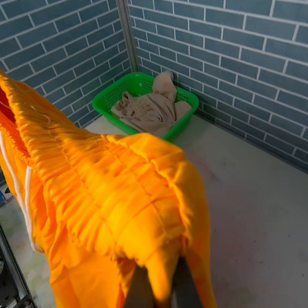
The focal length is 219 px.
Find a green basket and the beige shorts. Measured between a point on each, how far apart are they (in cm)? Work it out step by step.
Green basket: pixel (111, 90), depth ~ 88.6 cm
Beige shorts: pixel (149, 109), depth ~ 82.6 cm
Gap in the image plane ~ 17.2 cm
Depth gap = 88.6 - 82.6 = 6.0 cm
Straight-line distance = sqrt(gap in the image plane**2 + depth gap**2) = sqrt(17.2**2 + 6.0**2) = 18.2 cm
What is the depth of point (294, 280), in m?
0.48
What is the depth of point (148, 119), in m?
0.78
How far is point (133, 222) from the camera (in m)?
0.08
